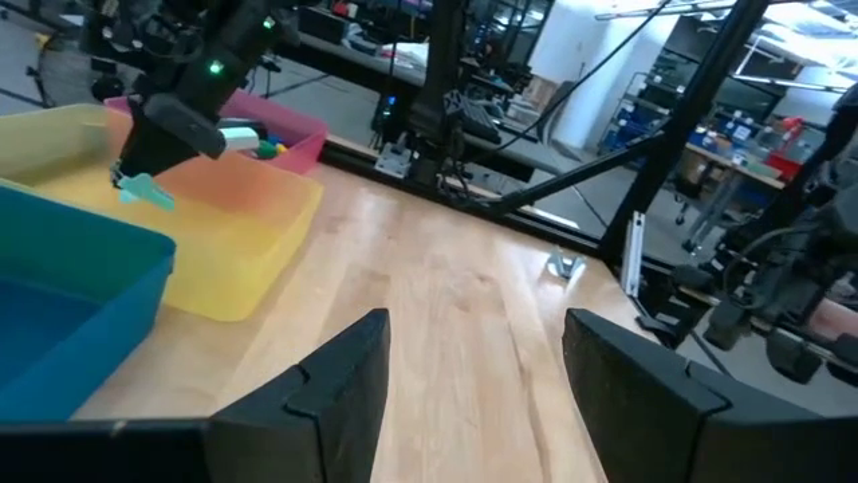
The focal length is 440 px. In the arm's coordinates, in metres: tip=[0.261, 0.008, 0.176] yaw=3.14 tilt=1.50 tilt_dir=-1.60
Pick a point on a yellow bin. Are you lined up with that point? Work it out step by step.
Yellow bin: pixel (240, 228)
Where the gripper would land if lowered vertically: below the image
Error right in the image: about -0.167 m
Error up in the image: about 0.335 m
Image right, in the arm's axes = (cos(yaw), sin(yaw)) = (cos(3.14), sin(3.14)) = (-1.000, 0.002)
Image up, in the arm's axes = (-sin(yaw), cos(yaw)) = (-0.002, -1.000)
Move = error right * image right + error up * image up = -0.167 * (-1.000, 0.002) + 0.335 * (-0.002, -1.000) = (0.166, -0.335) m
New position = tip + move = (0.261, 0.008) + (0.166, -0.335) = (0.427, -0.327) m
Length of the move = sqrt(0.166^2 + (-0.335)^2) = 0.374 m
Lined up (within 0.02 m)? 0.374 >= 0.02, so no
